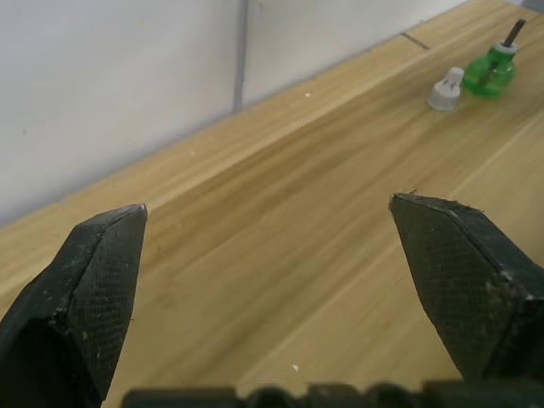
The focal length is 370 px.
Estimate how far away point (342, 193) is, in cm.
31.9
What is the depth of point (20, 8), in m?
0.238
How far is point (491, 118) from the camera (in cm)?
39.0
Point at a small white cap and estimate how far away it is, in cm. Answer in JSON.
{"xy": [447, 90], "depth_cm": 38.5}
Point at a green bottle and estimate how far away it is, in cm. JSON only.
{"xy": [489, 69], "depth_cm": 39.7}
